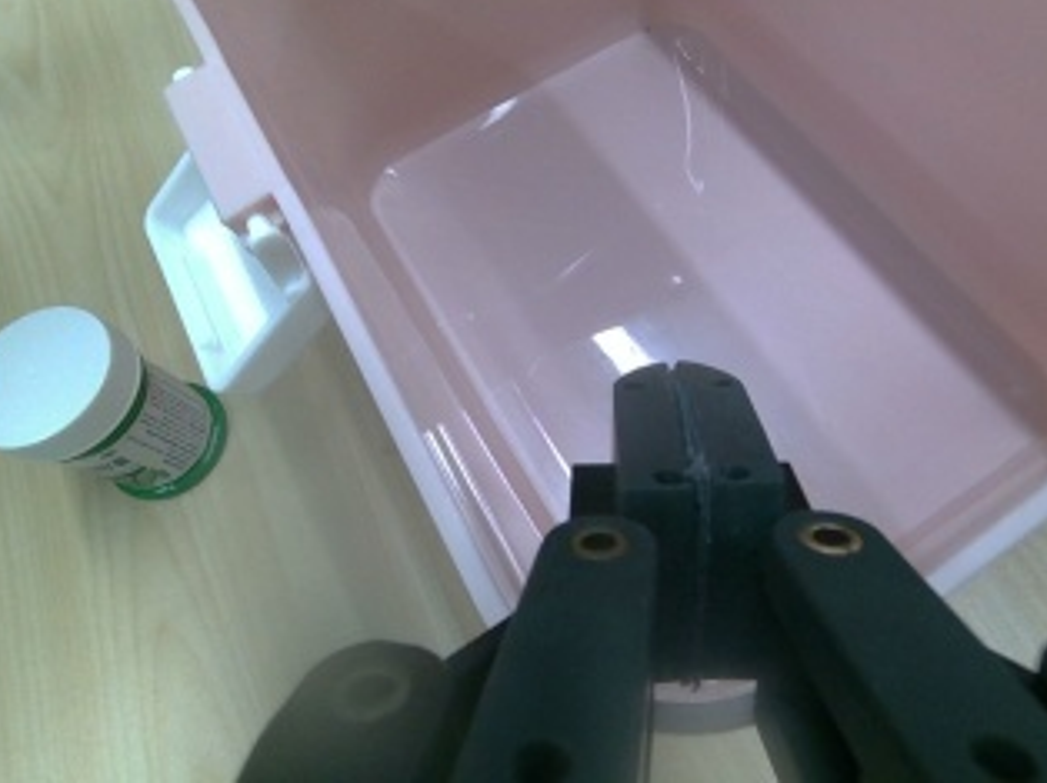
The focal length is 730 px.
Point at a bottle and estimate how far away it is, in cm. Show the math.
Pixel: (68, 401)
Edge pixels: (76, 465), (120, 335)
Size in pixels = √((120 − 76)² + (465 − 335)²) = 137 px
Physical size ≈ 3.6 cm
Distance = focal length × physical size / size in pixels = 730 × 3.6 / 137 = 19.2 cm
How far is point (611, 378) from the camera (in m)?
0.225
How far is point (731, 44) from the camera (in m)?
0.271
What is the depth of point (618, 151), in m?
0.259
